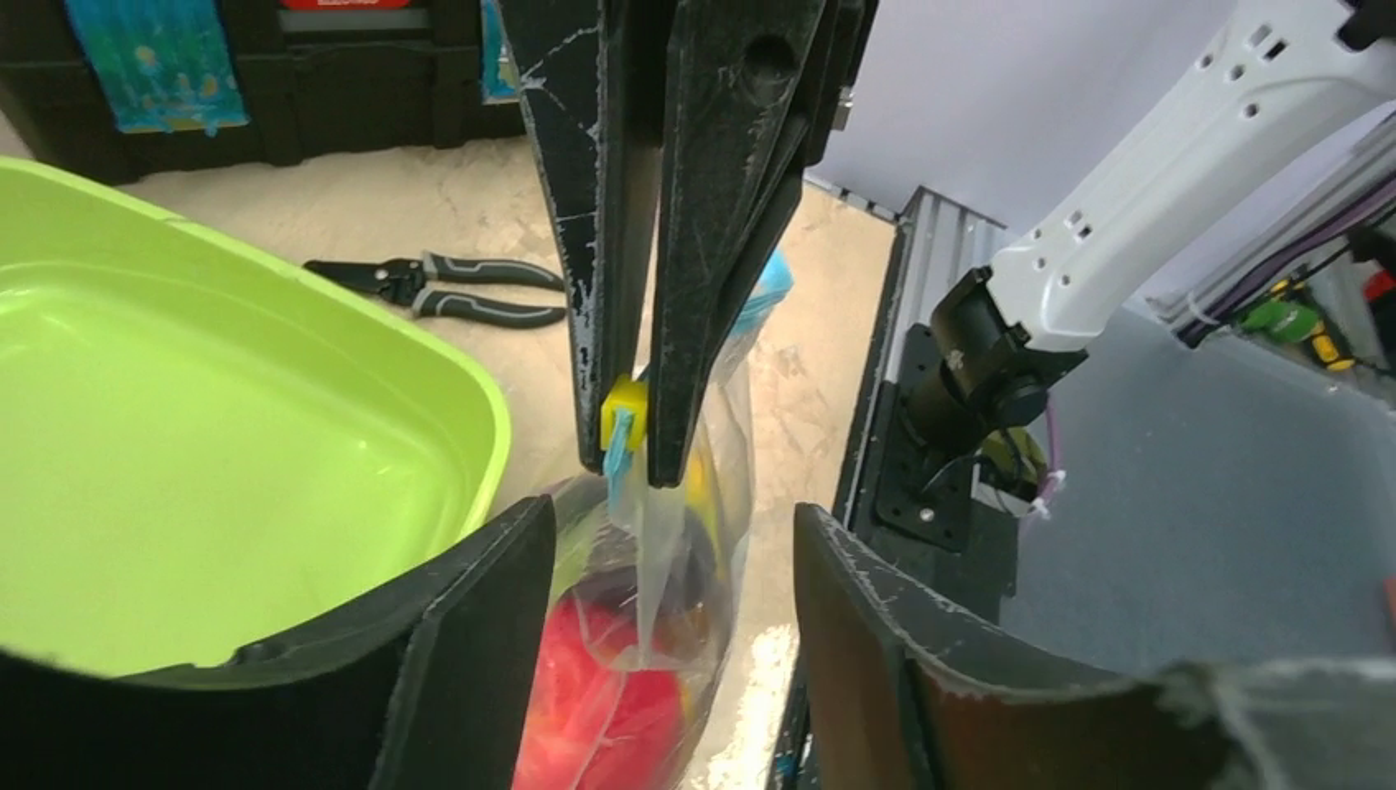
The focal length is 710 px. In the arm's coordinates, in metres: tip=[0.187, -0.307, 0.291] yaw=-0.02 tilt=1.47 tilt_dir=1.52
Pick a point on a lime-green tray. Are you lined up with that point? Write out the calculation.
Lime-green tray: pixel (254, 436)
Going straight down, the gripper lands at: (672, 515)
Offset right in the picture: about -0.196 m
Offset up in the picture: about 0.157 m
Picture right, in the arm's axes = (cos(yaw), sin(yaw)) = (cos(-0.02), sin(-0.02)) = (1.000, -0.020)
Picture up, in the arm's axes = (-sin(yaw), cos(yaw)) = (0.020, 1.000)
Move = offset right * picture right + offset up * picture up = -0.196 * (1.000, -0.020) + 0.157 * (0.020, 1.000) = (-0.193, 0.161) m
Target = tip + move = (0.187, -0.307) + (-0.193, 0.161) = (-0.006, -0.146) m
Length of the move = sqrt((-0.193)^2 + 0.161^2) = 0.251 m
Lined up (within 0.02 m)? 0.251 >= 0.02, so no
